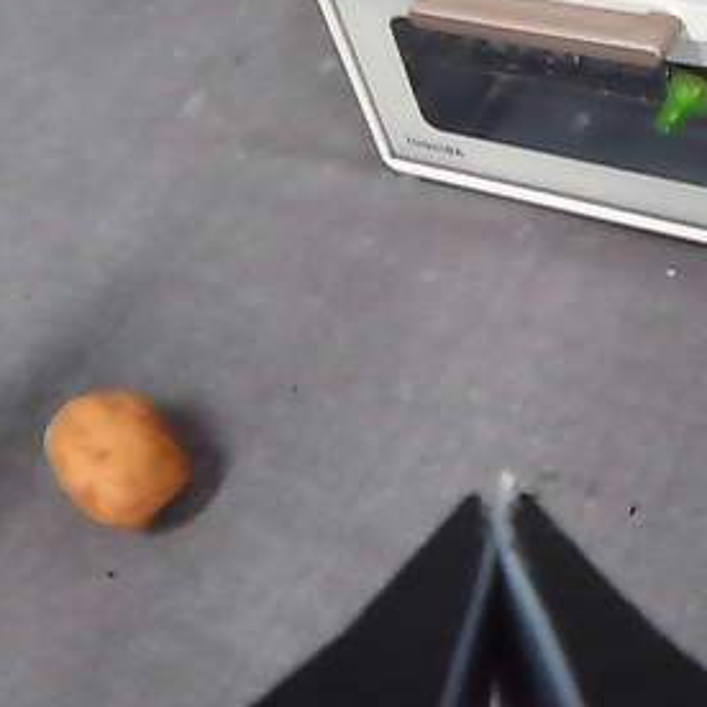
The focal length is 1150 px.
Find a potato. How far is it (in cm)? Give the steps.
Pixel: (119, 459)
Opposite edges: (64, 402), (167, 505)
Apparent size = √((167 - 64)² + (505 - 402)²) = 146 px
Real size ≈ 8.2 cm
Distance from the camera = focal length × real size / apparent size = 1150 × 8.2 / 146 = 64.6 cm
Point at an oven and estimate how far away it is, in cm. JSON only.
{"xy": [687, 6], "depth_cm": 52.3}
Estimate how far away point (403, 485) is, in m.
0.62
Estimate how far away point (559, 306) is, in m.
0.68
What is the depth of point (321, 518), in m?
0.62
